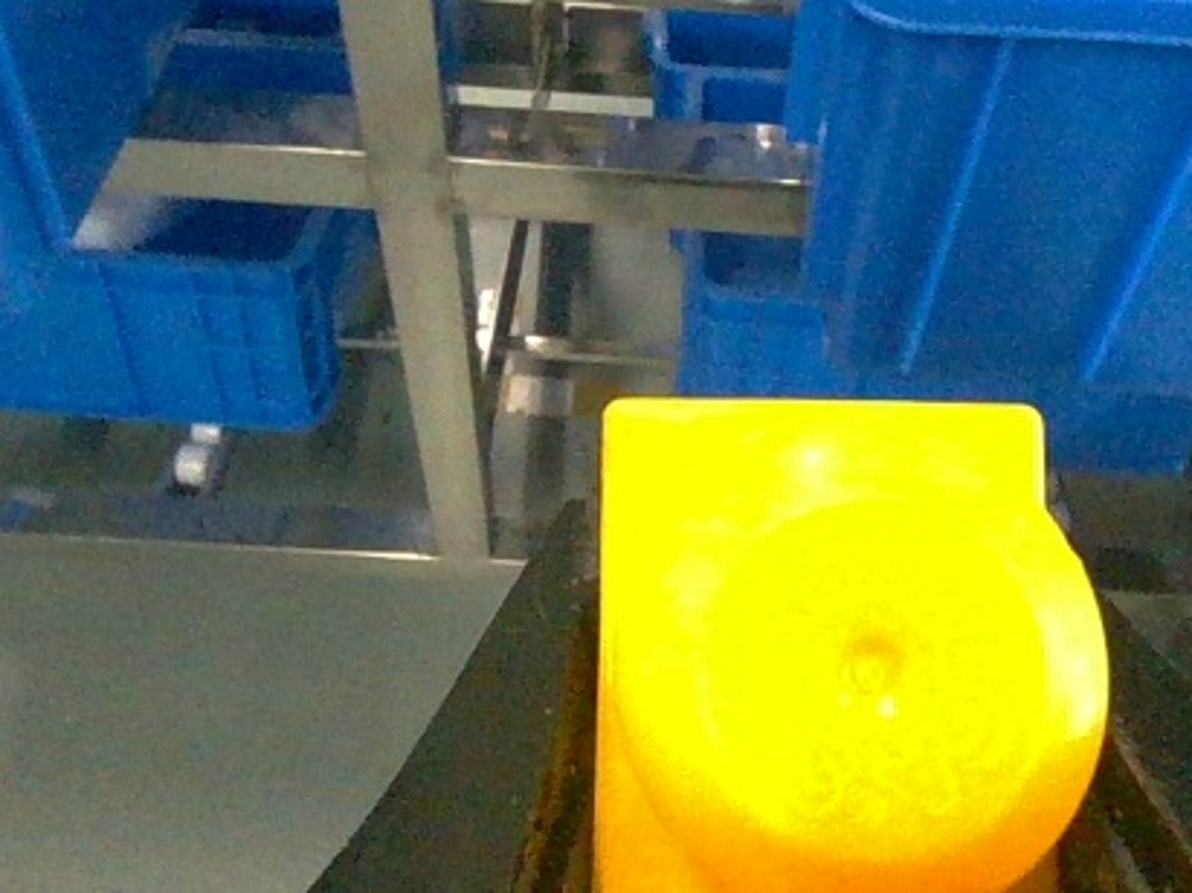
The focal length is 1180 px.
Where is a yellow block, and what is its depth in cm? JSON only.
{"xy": [839, 714], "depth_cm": 6.5}
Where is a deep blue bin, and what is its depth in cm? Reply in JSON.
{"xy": [1170, 59], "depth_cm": 33.9}
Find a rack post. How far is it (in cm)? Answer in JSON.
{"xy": [392, 59], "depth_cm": 49.5}
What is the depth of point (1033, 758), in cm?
6.5
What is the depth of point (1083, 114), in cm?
35.3
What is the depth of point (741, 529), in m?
0.073
